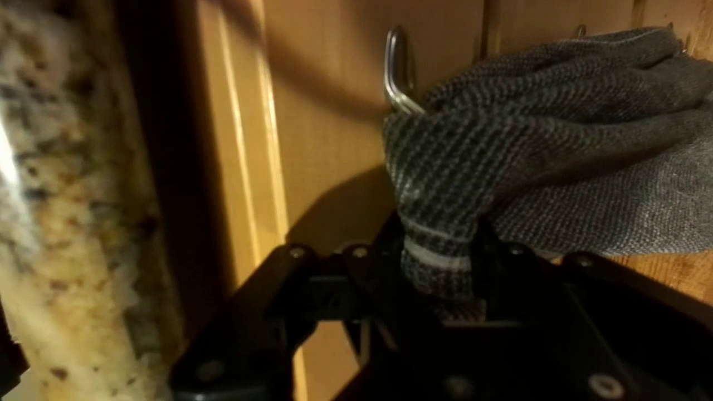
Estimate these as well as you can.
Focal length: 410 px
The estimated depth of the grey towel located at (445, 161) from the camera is 142 mm.
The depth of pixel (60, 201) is 79 mm.
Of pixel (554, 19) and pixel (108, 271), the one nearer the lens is pixel (108, 271).
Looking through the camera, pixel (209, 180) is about 135 mm away.
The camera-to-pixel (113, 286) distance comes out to 90 mm.
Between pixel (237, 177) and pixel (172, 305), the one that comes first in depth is pixel (172, 305).
